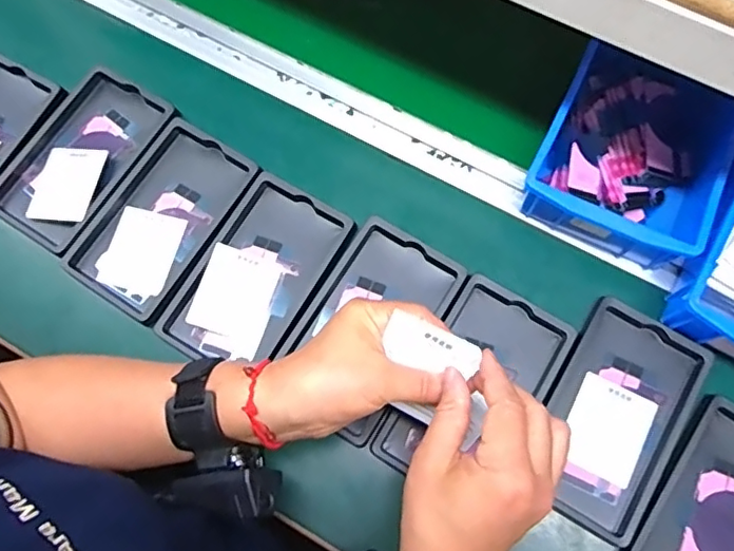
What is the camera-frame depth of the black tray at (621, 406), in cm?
45.5
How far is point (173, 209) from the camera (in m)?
0.50
